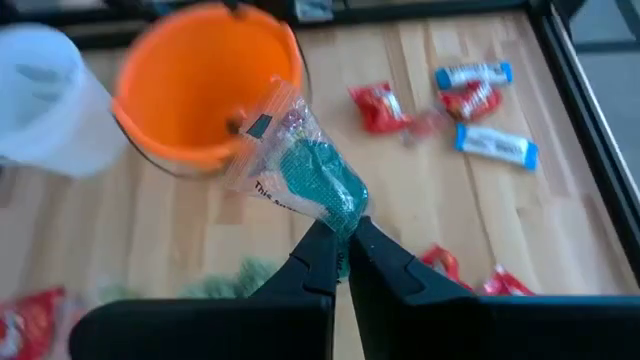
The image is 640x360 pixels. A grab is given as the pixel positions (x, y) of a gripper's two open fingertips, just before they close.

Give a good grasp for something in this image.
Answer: [[491, 169], [498, 128]]

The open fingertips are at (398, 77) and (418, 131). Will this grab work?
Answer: No

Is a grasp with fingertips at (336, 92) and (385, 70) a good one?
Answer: No

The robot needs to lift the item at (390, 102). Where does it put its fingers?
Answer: [[352, 121], [405, 100]]

